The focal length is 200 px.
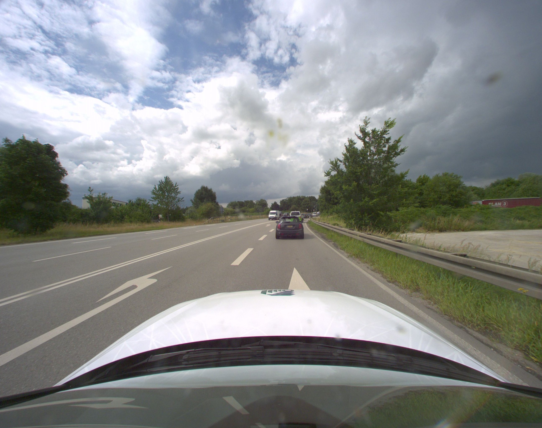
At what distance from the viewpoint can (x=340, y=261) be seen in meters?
6.39

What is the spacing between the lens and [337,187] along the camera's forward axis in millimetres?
14797

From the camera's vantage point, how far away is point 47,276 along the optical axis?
524 centimetres

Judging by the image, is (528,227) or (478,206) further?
(478,206)

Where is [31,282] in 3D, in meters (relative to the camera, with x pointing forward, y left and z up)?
(4.78, 5.74, -1.61)

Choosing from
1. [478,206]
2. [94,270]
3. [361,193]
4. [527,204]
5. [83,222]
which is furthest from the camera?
[527,204]

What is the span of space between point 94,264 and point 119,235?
12.5 metres

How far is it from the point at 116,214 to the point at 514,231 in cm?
5920

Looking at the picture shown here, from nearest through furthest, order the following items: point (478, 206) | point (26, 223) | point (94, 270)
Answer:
1. point (94, 270)
2. point (26, 223)
3. point (478, 206)

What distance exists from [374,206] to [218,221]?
33.2 m

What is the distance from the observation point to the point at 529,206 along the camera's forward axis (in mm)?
33660

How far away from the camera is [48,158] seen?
1751cm

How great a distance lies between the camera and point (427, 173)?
4899 centimetres

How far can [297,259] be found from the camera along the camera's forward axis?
682cm

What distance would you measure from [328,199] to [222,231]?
3110 cm

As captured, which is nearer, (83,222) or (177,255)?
(177,255)

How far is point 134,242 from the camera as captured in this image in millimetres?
11957

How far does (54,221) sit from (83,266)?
59.5 feet

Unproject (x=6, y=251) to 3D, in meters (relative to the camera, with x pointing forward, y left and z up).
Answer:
(9.29, 12.28, -1.75)

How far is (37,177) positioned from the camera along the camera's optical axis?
1729cm

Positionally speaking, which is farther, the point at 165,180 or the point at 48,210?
the point at 165,180

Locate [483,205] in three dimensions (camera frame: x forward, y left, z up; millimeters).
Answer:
(34530, -35565, 1145)

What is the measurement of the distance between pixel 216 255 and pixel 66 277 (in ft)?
13.0
